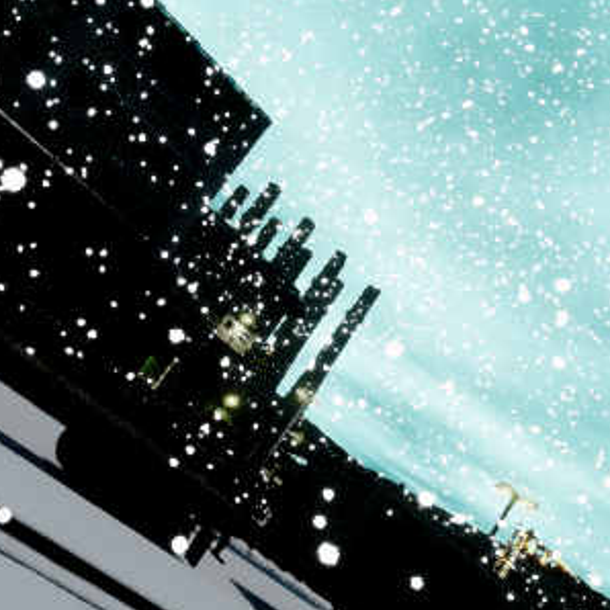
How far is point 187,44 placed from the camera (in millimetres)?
27079

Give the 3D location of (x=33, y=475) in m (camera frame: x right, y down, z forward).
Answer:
(-3.95, 2.47, 8.97)

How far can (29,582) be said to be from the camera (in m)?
6.23

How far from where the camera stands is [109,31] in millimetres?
25134

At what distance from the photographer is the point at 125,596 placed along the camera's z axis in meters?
7.62

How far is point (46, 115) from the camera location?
24.1 metres

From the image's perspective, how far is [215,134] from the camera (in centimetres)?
2840

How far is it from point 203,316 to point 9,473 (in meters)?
35.2

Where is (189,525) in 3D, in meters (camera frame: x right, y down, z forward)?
(-2.29, 4.13, 12.38)

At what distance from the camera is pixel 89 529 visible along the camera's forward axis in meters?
8.61

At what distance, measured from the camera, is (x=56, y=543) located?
7.05 metres

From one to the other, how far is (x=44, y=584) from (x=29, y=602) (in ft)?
2.22

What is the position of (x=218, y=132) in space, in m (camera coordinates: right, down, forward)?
(-4.04, -7.69, 28.45)

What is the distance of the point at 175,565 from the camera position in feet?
34.7
